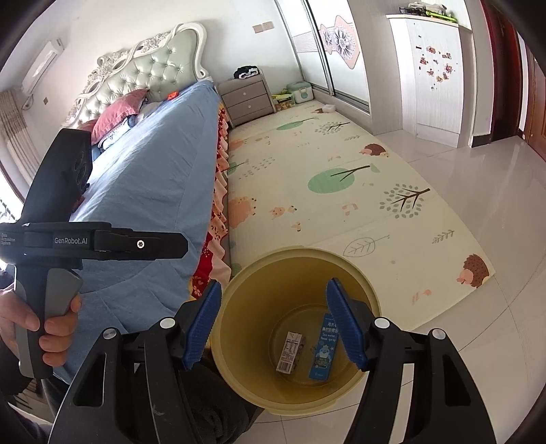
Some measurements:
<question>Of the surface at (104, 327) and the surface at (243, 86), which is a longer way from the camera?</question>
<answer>surface at (243, 86)</answer>
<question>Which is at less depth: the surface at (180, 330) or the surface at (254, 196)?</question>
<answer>surface at (180, 330)</answer>
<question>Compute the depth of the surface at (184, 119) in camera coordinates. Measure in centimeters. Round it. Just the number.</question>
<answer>69</answer>
